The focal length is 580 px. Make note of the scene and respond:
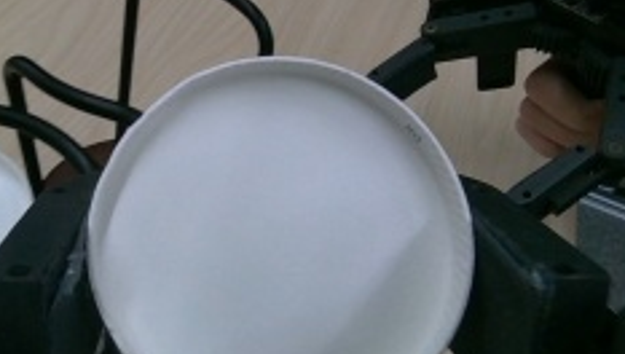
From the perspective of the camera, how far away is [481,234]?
8.7 cm

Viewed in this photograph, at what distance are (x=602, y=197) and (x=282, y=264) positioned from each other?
1.528 m

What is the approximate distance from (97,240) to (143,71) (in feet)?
1.055

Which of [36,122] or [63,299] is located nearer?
[63,299]

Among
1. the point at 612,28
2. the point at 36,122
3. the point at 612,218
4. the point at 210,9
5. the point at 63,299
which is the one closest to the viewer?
the point at 63,299

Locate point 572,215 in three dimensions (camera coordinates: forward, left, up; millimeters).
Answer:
(396, -159, -24)

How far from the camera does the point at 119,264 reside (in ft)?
0.257

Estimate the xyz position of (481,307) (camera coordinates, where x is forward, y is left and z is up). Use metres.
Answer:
(0.087, -0.023, -0.018)

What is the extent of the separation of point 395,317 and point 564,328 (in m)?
0.020

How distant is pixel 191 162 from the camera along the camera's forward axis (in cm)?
8.2

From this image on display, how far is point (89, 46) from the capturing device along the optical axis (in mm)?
379

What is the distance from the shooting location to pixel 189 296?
0.079 metres

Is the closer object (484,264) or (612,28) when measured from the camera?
(484,264)

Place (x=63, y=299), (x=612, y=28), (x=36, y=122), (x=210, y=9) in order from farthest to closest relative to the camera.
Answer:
1. (x=210, y=9)
2. (x=612, y=28)
3. (x=36, y=122)
4. (x=63, y=299)

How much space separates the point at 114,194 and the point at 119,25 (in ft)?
1.170

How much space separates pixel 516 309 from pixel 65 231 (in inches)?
2.36

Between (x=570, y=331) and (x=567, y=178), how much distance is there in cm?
16.6

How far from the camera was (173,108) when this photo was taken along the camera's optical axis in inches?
3.20

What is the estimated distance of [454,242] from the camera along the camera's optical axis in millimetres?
85

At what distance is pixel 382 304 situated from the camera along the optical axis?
0.271ft

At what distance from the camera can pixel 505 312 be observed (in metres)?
0.081

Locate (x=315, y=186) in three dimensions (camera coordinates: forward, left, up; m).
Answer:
(0.084, 0.000, -0.001)

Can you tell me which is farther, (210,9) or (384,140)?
(210,9)
